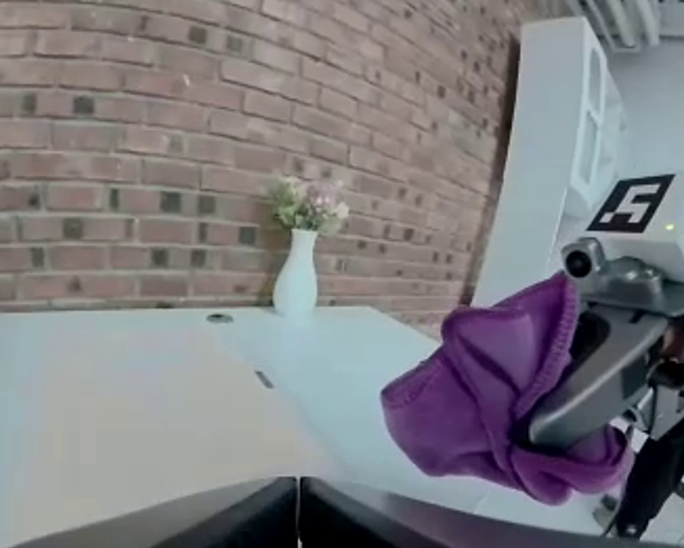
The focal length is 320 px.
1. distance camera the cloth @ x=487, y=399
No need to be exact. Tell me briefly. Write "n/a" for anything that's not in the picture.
Looks like 0.13 m.
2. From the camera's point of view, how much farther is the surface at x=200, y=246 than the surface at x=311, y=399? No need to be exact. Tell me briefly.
Estimated 0.25 m.
